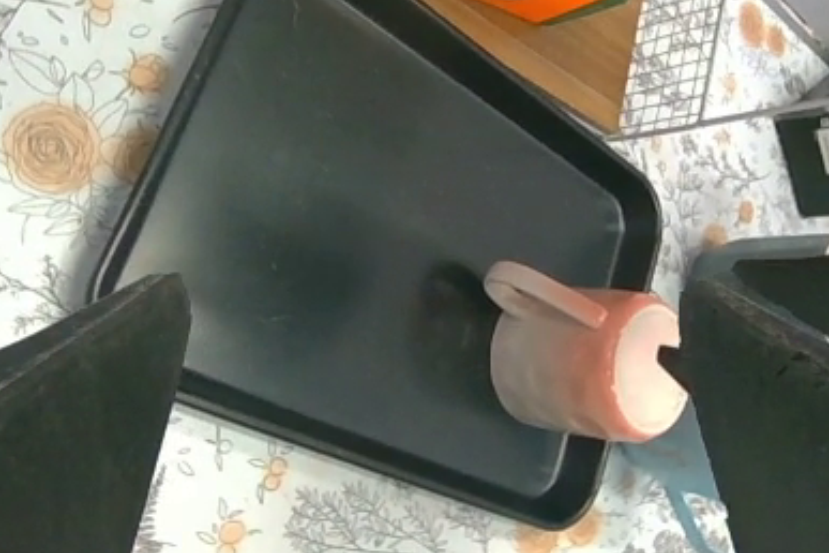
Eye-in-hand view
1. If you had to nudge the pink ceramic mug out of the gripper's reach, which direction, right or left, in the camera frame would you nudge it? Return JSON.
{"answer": "right"}
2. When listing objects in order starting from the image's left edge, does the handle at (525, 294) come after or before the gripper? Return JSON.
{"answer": "after"}
